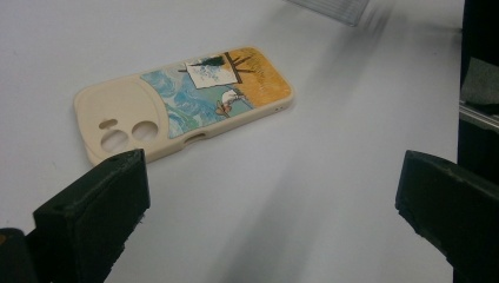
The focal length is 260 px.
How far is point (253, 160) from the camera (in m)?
0.196
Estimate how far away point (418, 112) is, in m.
0.248
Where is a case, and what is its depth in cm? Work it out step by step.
Pixel: (183, 99)
Endpoints: (81, 133), (284, 80)
Size in pixels = √((284 - 81)² + (133 - 80)²) = 210 px
Physical size ≈ 16.9 cm
Distance = focal length × physical size / size in pixels = 260 × 16.9 / 210 = 20.9 cm
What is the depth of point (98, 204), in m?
0.062
